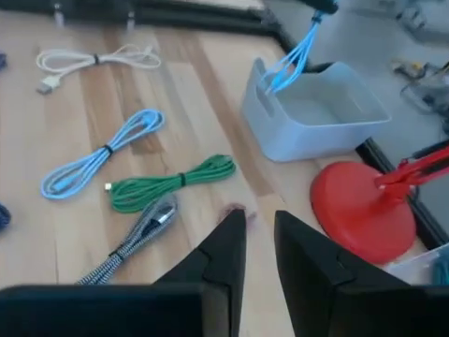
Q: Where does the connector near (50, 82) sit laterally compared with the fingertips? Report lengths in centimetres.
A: Left by 24.2 cm.
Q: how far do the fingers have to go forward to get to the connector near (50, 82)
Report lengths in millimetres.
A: Approx. 308 mm.
